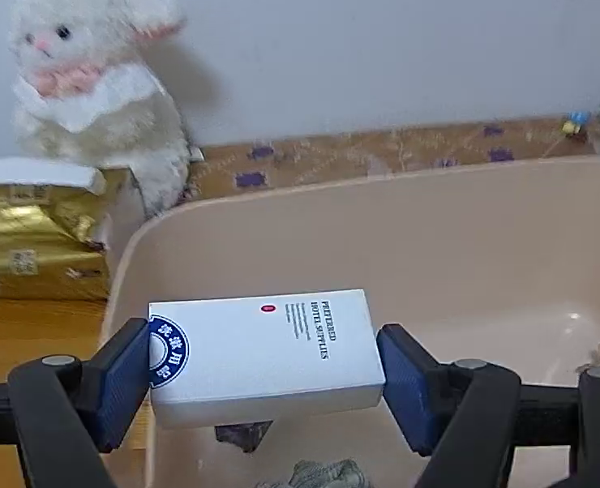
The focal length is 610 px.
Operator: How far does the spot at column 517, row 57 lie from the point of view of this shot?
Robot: 22.9 inches
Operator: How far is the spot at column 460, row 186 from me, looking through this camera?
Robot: 12.3 inches
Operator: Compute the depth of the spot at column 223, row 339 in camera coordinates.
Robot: 5.5 inches
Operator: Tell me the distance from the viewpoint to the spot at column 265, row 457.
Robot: 11.9 inches
